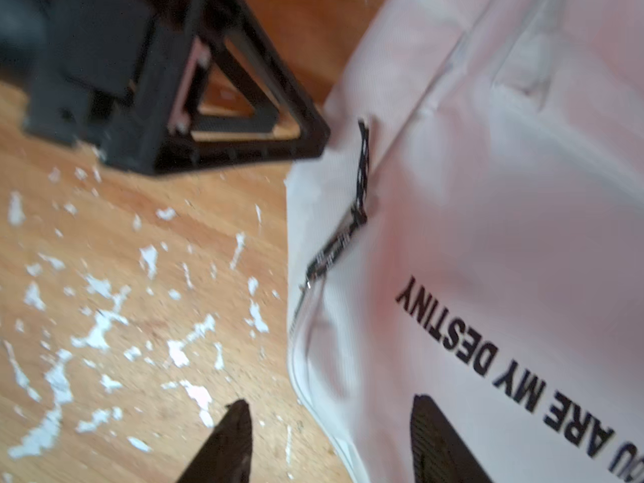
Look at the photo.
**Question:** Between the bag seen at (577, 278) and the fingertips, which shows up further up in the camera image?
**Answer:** the bag seen at (577, 278)

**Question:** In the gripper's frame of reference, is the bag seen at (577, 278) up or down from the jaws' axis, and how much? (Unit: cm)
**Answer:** 2.2 cm down

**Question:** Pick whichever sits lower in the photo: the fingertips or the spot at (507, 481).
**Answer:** the spot at (507, 481)

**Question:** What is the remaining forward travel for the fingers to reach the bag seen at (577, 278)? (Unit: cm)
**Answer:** about 8.9 cm

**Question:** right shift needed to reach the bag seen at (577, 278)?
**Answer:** yep

